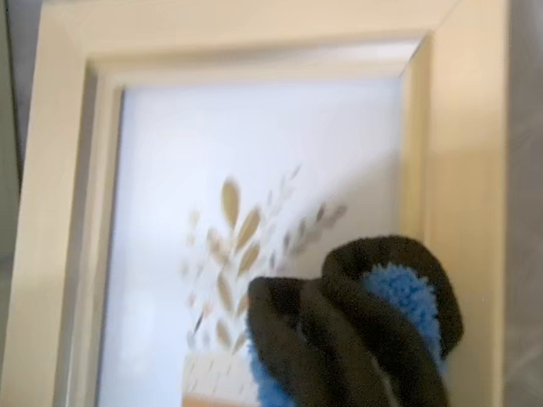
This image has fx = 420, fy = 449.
What distance separates the point at (329, 72) from the camera, in inches? Tell me briefly.

4.7 inches, roughly.

What distance separates the point at (202, 194) from the camera, in inches? Tell me briefly.

5.4 inches, roughly.

What distance separates the point at (165, 354) from the camera, in inches? Tell me briefly.

5.6 inches, roughly.

What distance separates the point at (340, 382) from the camera, in inches? Tell me briefly.

2.8 inches, roughly.

What distance separates the point at (352, 162) from the camera, in inches? Tell me briefly.

4.6 inches, roughly.

